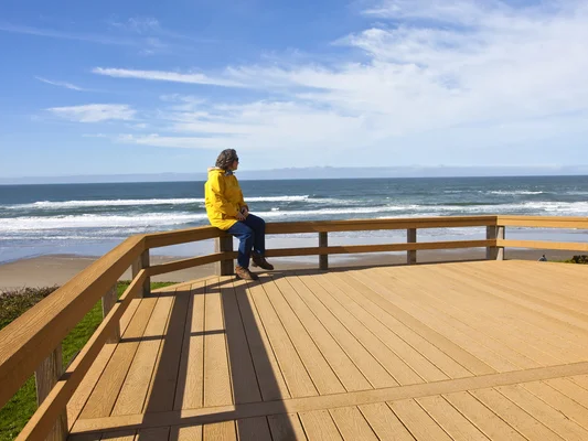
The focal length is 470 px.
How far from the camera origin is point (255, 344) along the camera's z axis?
3322 millimetres

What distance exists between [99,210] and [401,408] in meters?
36.1

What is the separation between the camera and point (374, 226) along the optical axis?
6.09m

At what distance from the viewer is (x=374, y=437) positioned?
211 cm

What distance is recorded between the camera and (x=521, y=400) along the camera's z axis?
95.3 inches

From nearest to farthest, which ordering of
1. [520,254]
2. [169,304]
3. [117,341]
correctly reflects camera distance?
[117,341], [169,304], [520,254]

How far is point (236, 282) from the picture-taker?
538 cm

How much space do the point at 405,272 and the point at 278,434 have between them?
150 inches

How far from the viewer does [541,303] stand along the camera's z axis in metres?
4.19

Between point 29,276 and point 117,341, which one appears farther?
point 29,276

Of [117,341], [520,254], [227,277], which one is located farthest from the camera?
[520,254]

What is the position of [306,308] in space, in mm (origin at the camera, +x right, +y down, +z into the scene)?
(111, 799, 4272)

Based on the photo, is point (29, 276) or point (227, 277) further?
point (29, 276)

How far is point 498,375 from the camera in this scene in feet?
8.93

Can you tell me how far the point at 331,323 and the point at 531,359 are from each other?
4.80 ft

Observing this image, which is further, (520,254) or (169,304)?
(520,254)

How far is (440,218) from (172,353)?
13.5 ft

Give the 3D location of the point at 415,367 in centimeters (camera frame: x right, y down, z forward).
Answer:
(74, 90, 285)

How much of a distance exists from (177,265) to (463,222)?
3783mm

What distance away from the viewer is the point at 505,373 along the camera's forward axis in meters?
2.75

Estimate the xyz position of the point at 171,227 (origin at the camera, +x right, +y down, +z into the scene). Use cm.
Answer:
(-603, 36, 2322)

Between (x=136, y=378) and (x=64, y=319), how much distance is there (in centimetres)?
111

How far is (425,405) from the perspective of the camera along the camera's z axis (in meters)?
2.40
